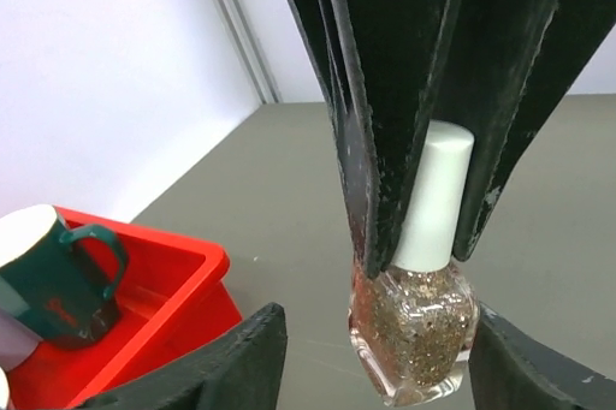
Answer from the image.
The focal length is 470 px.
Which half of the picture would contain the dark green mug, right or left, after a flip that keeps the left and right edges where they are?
Left.

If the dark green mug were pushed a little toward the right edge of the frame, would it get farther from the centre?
No.

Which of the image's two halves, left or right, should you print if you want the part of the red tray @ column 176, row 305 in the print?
Left.

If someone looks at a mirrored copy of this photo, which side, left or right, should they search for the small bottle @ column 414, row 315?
Left.

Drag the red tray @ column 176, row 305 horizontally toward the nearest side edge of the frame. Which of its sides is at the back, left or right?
Right.

